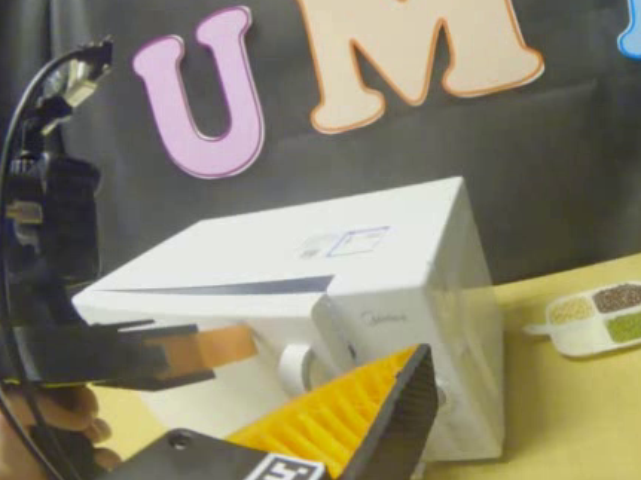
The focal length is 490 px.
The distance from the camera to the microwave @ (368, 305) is 0.346 meters.
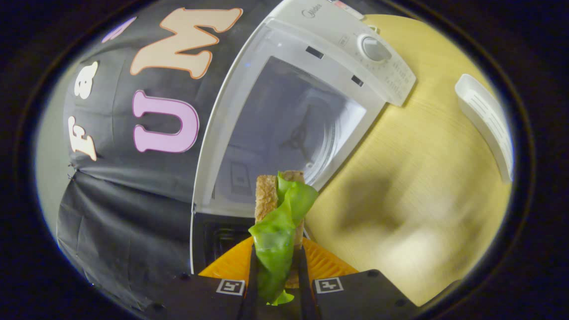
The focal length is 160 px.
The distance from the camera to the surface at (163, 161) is 0.561 meters.
